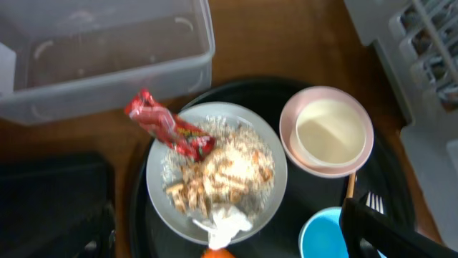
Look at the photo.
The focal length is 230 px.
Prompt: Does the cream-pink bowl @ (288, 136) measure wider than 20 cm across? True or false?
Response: False.

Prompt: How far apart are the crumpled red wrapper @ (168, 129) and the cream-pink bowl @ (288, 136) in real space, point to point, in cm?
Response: I'd say 15.3 cm.

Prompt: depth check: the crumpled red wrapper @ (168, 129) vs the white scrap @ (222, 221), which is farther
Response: The white scrap is more distant.

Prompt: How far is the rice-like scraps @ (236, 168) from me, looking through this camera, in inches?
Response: About 12.2 in.

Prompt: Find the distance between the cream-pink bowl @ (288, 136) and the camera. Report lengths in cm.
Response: About 30.1 cm.

